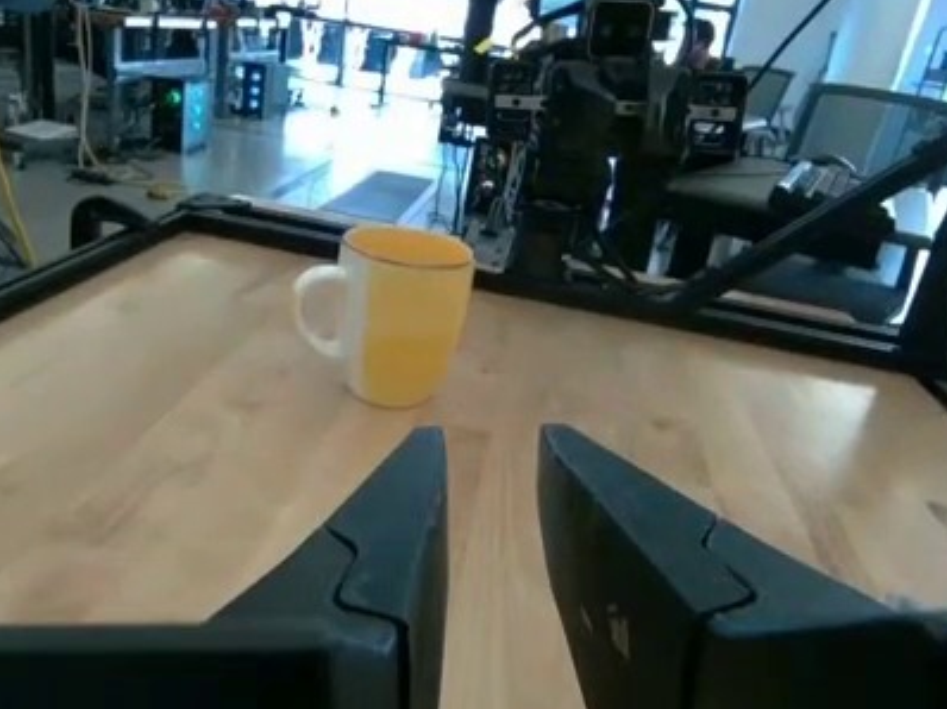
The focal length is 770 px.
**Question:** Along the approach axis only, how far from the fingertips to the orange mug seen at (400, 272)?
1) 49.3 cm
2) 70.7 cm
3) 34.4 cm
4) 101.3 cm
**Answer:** 3

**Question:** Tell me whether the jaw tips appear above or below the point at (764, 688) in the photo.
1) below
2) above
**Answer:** 2

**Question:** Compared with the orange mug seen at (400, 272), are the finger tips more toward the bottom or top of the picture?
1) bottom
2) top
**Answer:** 1

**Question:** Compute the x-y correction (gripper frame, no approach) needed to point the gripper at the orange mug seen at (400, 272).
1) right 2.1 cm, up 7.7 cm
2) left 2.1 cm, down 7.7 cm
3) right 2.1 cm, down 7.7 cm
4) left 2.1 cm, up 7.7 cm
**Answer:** 2

